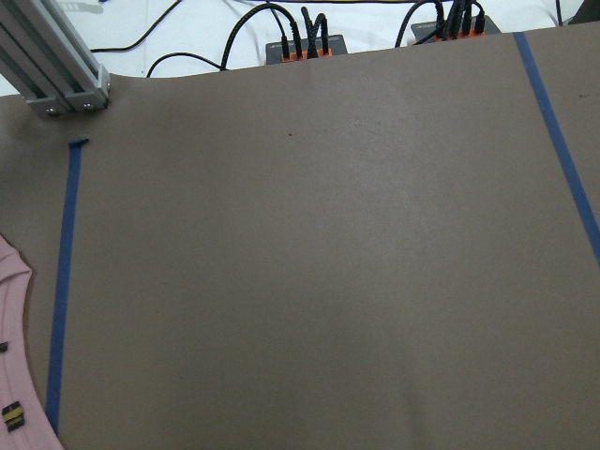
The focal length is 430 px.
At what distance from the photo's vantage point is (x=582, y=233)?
31.9 cm

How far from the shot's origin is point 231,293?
318 mm

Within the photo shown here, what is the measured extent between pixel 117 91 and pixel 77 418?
0.273 metres

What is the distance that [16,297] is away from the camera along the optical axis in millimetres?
328

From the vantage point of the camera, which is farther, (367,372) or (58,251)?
(58,251)

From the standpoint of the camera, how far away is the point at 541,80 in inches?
14.66

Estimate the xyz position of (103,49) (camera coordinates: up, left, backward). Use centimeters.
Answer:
(22.6, 25.6, -56.0)

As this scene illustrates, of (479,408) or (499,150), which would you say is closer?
(479,408)

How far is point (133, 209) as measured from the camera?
13.79 inches

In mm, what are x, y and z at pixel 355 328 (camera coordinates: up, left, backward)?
(-73, -38, -303)

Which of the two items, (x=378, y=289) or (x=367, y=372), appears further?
(x=378, y=289)

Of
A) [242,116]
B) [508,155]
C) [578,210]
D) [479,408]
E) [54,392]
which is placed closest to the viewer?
[479,408]

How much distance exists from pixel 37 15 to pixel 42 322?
21.7 cm

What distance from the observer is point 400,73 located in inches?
15.15

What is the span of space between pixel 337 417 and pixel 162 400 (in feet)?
0.389

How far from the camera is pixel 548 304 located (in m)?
0.301

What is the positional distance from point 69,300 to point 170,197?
0.352ft

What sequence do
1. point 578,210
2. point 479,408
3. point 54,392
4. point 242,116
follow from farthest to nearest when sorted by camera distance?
point 242,116, point 578,210, point 54,392, point 479,408

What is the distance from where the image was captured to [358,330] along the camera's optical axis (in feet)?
0.992

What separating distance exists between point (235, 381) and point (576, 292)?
0.245 meters

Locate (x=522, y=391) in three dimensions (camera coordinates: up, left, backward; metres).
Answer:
(-0.109, -0.144, -0.281)

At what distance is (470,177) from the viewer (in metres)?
0.342

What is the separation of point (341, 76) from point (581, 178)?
0.212 metres
